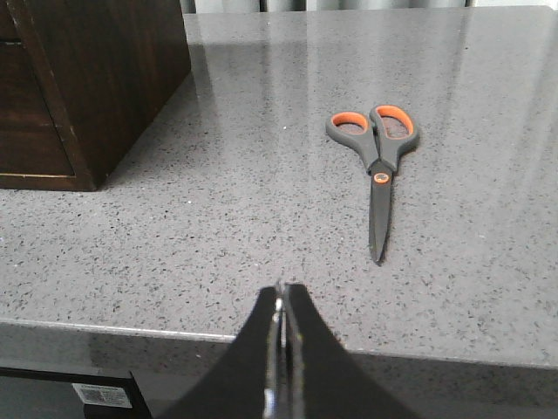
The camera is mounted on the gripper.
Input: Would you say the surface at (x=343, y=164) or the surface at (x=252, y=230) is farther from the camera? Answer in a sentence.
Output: Looking at the surface at (x=343, y=164) and the surface at (x=252, y=230), the one further back is the surface at (x=343, y=164).
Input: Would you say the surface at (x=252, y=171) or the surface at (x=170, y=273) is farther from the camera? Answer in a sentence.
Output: Looking at the surface at (x=252, y=171) and the surface at (x=170, y=273), the one further back is the surface at (x=252, y=171).
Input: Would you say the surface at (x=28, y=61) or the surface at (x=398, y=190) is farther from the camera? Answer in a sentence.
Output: Looking at the surface at (x=28, y=61) and the surface at (x=398, y=190), the one further back is the surface at (x=398, y=190).
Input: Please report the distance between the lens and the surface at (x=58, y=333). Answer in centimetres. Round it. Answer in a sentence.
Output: The photo places the surface at (x=58, y=333) at a depth of 24 cm.
